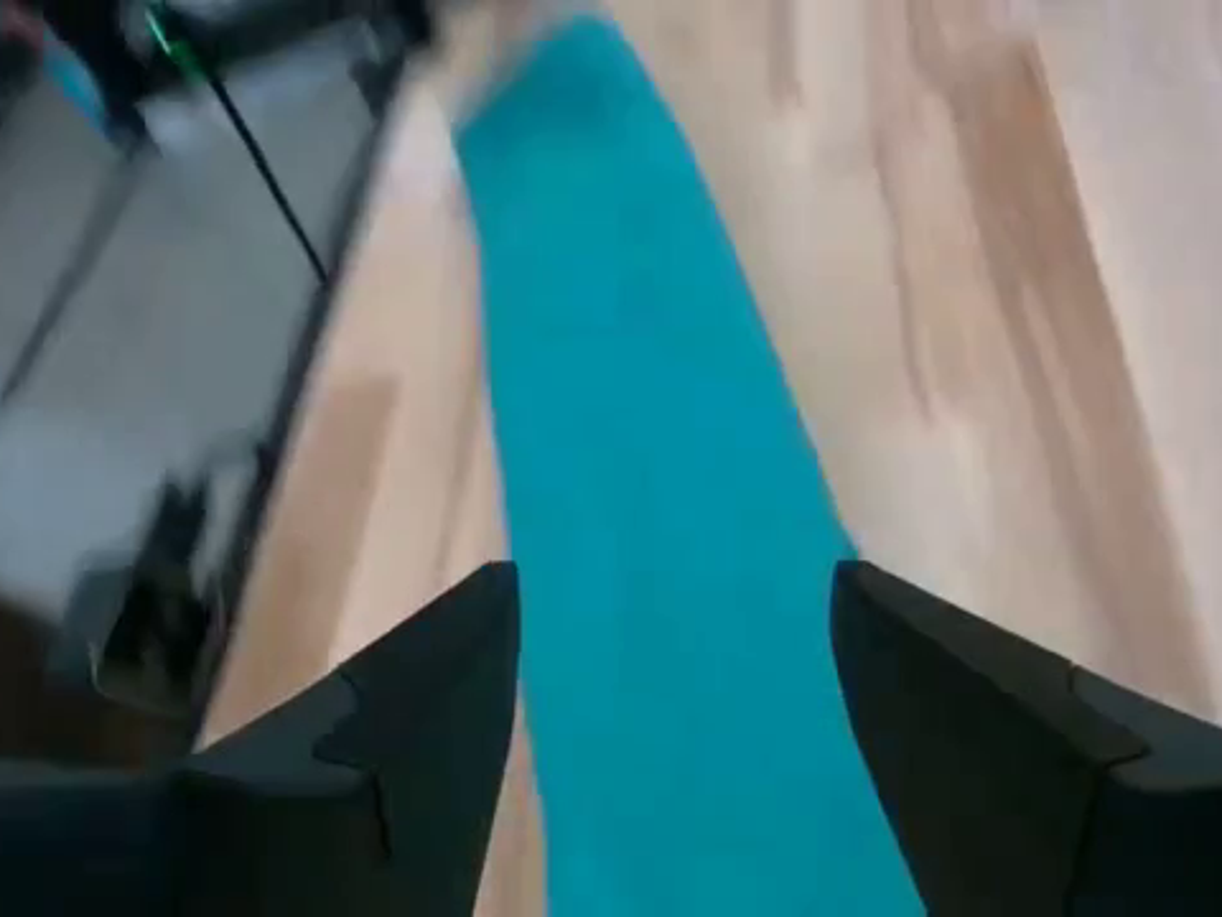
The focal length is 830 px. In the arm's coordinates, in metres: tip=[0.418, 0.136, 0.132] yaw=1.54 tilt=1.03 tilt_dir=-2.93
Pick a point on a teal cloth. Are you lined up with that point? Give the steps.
Teal cloth: at (678, 536)
Going straight down, the gripper lands at: (844, 816)
Error right in the image ≈ -0.039 m
Error up in the image ≈ 0.088 m
Image right, in the arm's axes = (cos(yaw), sin(yaw)) = (cos(1.54), sin(1.54)) = (0.031, 1.000)
Image up, in the arm's axes = (-sin(yaw), cos(yaw)) = (-1.000, 0.031)
Move = error right × image right + error up × image up = -0.039 × (0.031, 1.000) + 0.088 × (-1.000, 0.031) = (-0.089, -0.036) m
Goal = tip + move = (0.418, 0.136) + (-0.089, -0.036) = (0.329, 0.100) m
Distance to move = √((-0.089)² + (-0.036)²) = 0.096 m
Lined up (within 0.02 m)? 0.096 ≥ 0.02, so no
